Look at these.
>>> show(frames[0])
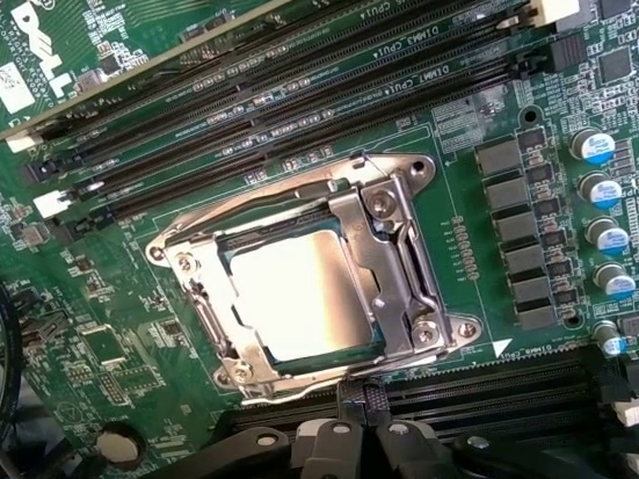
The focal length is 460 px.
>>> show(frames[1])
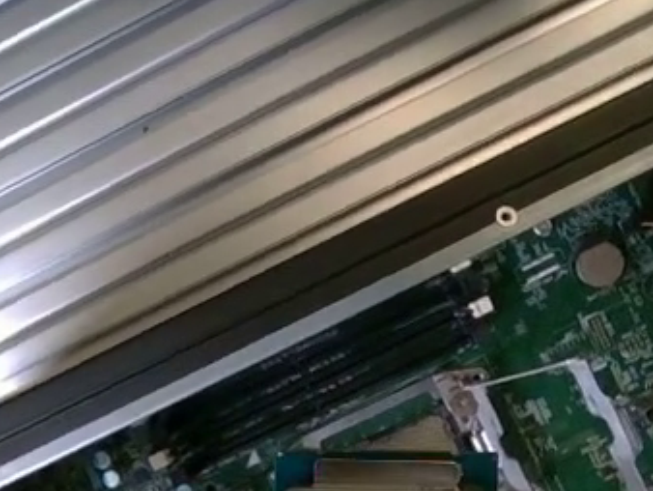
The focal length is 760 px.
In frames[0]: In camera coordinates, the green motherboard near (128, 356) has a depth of 184mm.
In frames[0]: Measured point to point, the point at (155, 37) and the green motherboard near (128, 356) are 121mm apart.
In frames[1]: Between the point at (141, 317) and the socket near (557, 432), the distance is 193mm.
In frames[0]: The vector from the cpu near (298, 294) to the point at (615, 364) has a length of 104mm.
